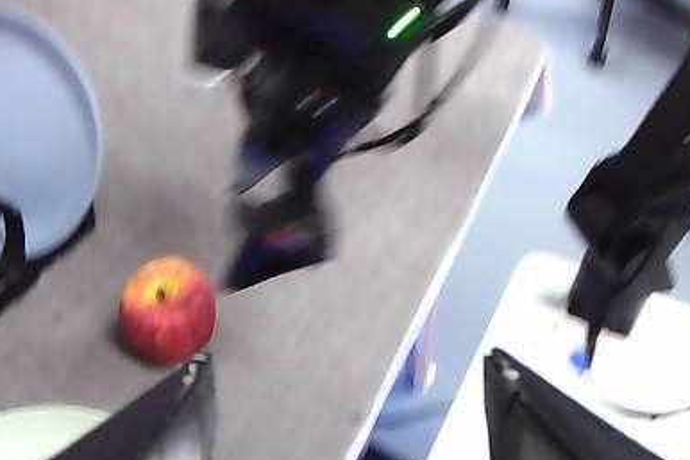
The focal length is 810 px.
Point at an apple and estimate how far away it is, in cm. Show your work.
Location: (168, 294)
Endpoints: (168, 258), (168, 364)
Apparent span = 364 − 258 = 106 px
True span ≈ 8.0 cm
Distance from the camera = focal length × true span ÷ apparent span = 810 × 8.0 ÷ 106 = 61.1 cm
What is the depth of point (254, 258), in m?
0.465
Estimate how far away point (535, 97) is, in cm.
97.2
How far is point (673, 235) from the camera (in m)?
0.593
